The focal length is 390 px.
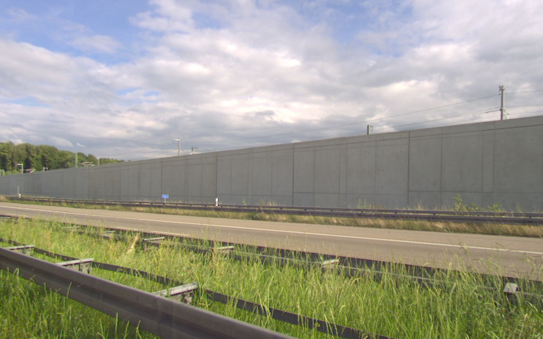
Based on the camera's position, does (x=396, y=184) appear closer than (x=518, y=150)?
No

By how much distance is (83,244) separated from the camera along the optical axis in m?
7.43

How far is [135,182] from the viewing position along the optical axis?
49581 mm

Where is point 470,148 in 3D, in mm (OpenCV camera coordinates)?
(11884, -1215, 22312)

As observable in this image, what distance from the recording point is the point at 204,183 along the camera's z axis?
39.9 metres

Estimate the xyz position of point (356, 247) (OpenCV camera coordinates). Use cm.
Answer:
(260, 231, 1156)

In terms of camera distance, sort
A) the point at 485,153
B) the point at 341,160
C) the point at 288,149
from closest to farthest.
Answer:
the point at 485,153 < the point at 341,160 < the point at 288,149

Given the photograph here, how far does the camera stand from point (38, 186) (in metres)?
74.0

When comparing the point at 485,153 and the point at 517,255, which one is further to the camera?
the point at 485,153

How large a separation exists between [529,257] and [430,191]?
48.8 feet

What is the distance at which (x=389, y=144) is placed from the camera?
2594 cm

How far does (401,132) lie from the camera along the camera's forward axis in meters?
25.3

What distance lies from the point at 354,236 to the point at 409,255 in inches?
190

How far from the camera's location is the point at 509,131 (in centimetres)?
2097

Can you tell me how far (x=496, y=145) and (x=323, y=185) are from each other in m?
12.4

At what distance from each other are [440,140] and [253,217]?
1294 cm

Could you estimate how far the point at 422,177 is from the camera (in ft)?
79.5

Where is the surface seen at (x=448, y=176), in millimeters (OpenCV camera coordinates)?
(10939, 430, 23079)

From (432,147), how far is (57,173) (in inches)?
2503

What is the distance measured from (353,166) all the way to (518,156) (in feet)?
34.7

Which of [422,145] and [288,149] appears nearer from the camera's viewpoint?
[422,145]

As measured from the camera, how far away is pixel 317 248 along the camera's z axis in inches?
440

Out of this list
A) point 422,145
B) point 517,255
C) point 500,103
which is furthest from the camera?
point 500,103
